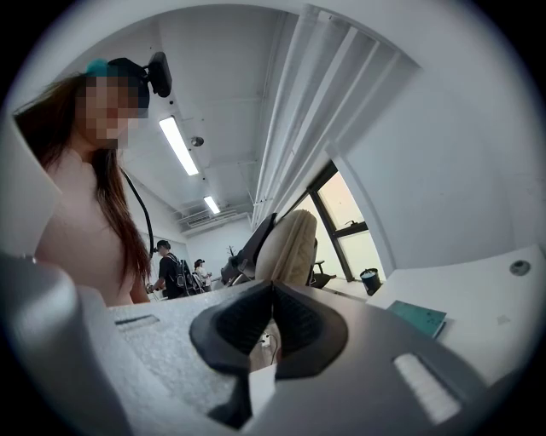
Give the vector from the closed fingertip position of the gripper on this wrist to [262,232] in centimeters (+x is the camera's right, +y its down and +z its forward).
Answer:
(-1.1, -3.0, 8.6)

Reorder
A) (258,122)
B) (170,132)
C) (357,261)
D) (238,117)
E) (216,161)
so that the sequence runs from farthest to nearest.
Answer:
(216,161) → (258,122) → (238,117) → (357,261) → (170,132)

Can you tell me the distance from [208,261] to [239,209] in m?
2.507

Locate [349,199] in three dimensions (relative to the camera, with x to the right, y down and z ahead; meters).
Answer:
(1.010, -0.241, 1.573)

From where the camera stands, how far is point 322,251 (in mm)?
2567

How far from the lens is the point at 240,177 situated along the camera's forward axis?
3848 mm

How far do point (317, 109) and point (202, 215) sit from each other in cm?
519.5

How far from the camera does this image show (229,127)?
2130 mm

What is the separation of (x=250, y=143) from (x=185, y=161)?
4.910 ft

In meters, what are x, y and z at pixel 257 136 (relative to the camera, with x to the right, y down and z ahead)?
(-0.377, -1.828, 2.606)

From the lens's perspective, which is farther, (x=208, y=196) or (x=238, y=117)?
(x=208, y=196)

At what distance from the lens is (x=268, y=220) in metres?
0.193

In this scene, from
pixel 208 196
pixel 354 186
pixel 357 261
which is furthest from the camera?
pixel 208 196

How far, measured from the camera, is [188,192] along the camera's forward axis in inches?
138.03

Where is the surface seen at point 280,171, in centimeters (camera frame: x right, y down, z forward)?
(9.1, -67.1, 180.8)

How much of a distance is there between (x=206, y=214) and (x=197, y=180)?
6.466ft

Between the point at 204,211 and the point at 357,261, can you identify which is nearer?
the point at 357,261

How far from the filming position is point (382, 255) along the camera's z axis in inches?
36.94

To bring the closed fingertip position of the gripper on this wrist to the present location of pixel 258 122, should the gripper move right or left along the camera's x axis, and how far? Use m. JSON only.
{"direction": "left", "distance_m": 0.298}

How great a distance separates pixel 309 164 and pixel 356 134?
74.7 cm

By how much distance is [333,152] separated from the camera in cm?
114.3

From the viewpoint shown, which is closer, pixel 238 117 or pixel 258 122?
pixel 238 117

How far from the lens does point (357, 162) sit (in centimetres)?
97.6

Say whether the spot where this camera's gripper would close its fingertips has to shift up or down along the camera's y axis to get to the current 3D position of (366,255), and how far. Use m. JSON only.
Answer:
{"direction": "down", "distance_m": 0.472}

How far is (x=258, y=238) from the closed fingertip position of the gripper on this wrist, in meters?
0.091

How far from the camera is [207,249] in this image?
16.062 ft

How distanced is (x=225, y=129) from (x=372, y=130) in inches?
96.68
